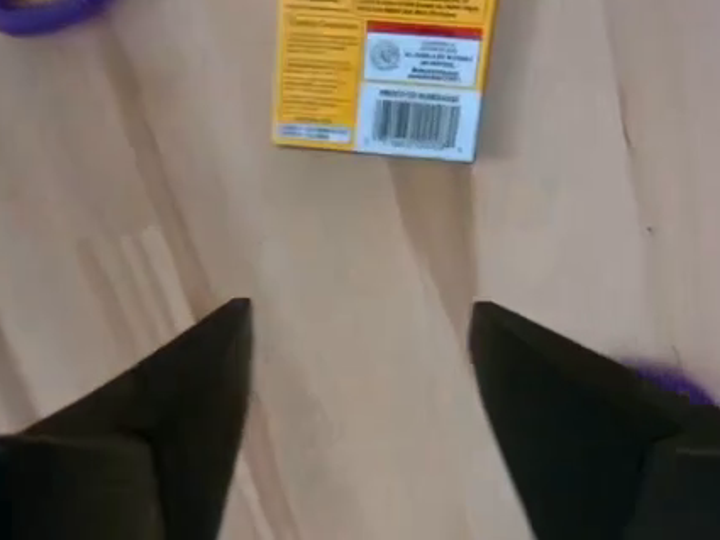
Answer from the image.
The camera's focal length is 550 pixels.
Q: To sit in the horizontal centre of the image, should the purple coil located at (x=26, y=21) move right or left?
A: right
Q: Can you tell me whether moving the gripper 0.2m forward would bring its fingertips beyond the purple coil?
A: Yes
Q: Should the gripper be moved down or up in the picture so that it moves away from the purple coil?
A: down
